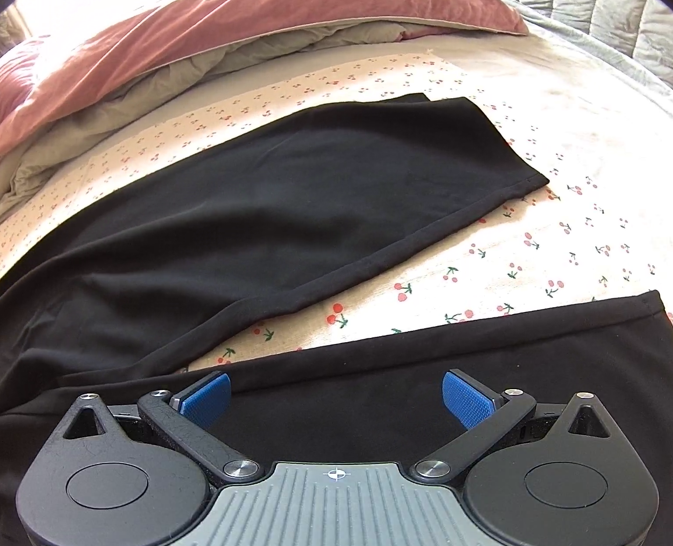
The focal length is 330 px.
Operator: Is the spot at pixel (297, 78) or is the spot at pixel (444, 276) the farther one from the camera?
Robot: The spot at pixel (297, 78)
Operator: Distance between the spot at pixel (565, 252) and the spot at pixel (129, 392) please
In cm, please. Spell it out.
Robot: Thirty-four centimetres
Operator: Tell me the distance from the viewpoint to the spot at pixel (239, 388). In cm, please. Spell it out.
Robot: Eighteen centimetres
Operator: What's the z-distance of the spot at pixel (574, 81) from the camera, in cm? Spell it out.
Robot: Forty centimetres
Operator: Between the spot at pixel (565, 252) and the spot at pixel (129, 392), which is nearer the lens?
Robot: The spot at pixel (129, 392)
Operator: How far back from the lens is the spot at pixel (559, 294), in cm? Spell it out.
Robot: Nineteen centimetres
